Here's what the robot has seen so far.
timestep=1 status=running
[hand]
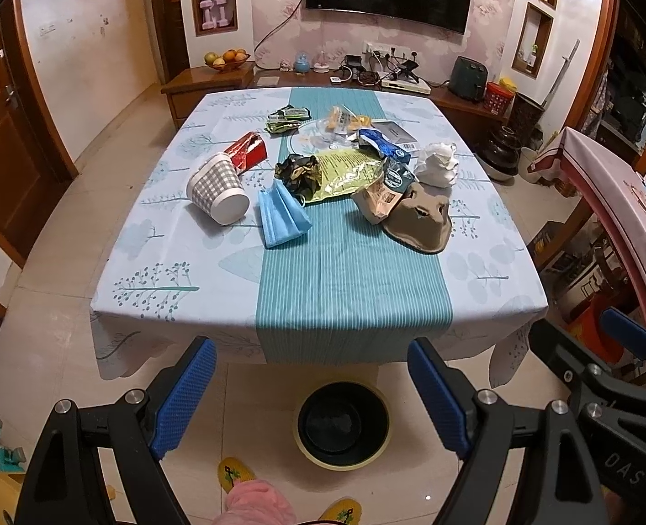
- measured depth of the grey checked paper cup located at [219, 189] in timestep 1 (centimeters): 36.2
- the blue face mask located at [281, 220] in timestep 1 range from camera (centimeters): 38.2
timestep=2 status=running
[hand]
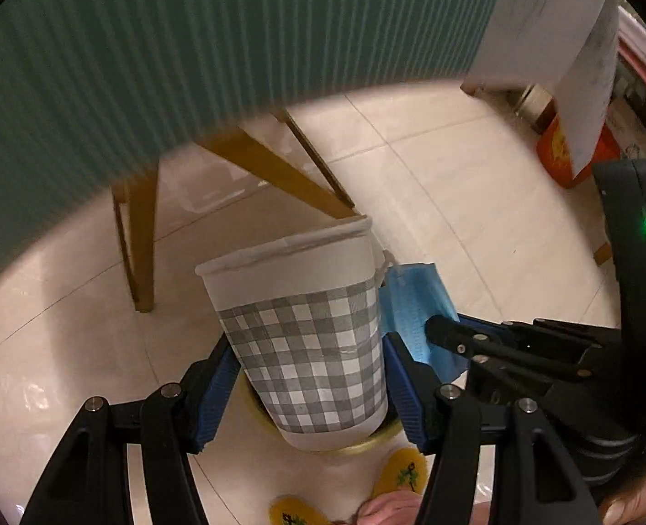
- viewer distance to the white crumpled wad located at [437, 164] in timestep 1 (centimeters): 43.2
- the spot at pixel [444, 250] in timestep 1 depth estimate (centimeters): 39.1
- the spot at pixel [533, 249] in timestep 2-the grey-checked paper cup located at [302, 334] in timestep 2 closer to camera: grey-checked paper cup located at [302, 334] in timestep 2
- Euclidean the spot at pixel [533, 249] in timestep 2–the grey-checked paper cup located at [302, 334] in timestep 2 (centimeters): 91.6
